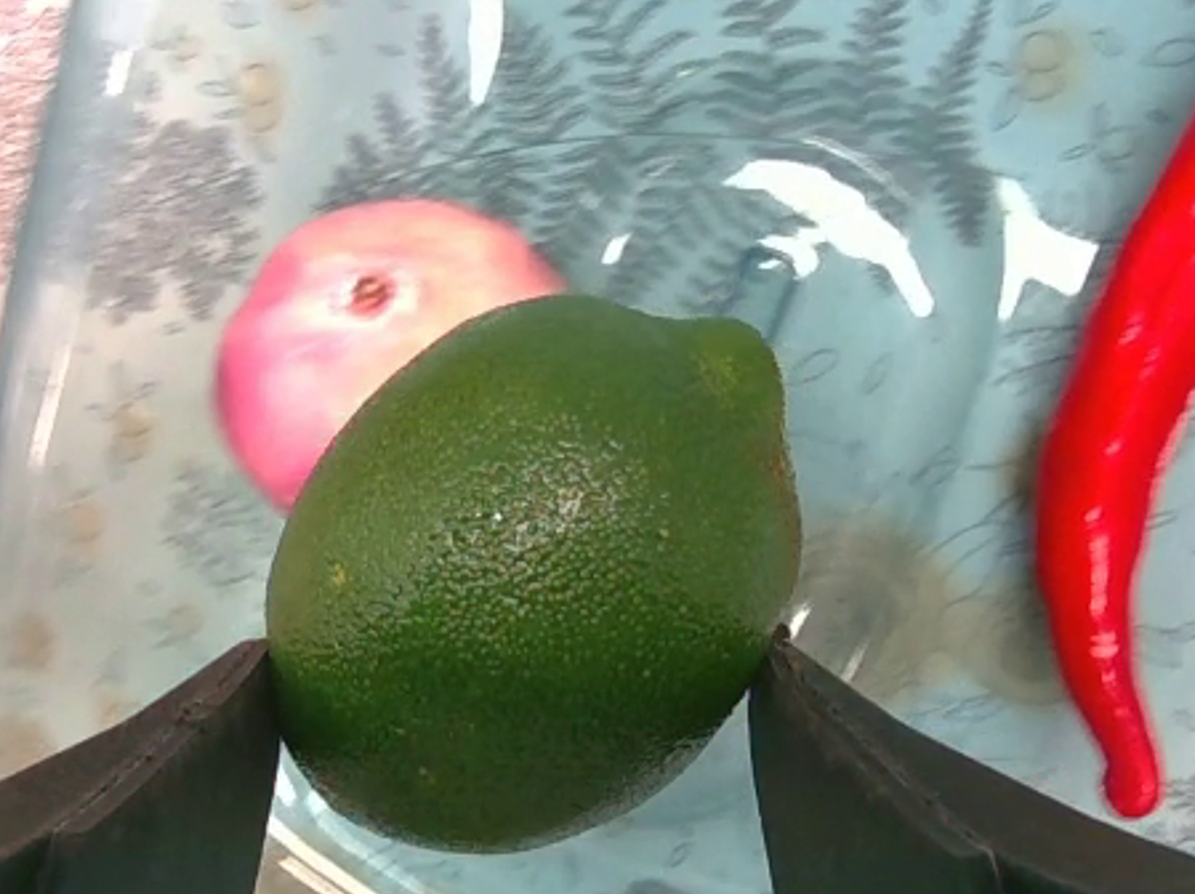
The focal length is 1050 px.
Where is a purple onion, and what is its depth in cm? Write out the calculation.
Location: (328, 333)
Endpoints: (220, 425), (479, 216)
Apparent span = √((479 − 220)² + (425 − 216)²) = 333 px
Real span ≈ 6.7 cm
Distance = focal length × real span / apparent span = 1050 × 6.7 / 333 = 21.1 cm
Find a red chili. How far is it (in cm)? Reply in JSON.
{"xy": [1180, 333], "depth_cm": 18.6}
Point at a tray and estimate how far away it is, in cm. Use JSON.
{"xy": [741, 41], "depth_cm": 22.6}
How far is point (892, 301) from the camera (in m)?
0.22
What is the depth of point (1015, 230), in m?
0.21
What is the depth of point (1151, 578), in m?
0.22
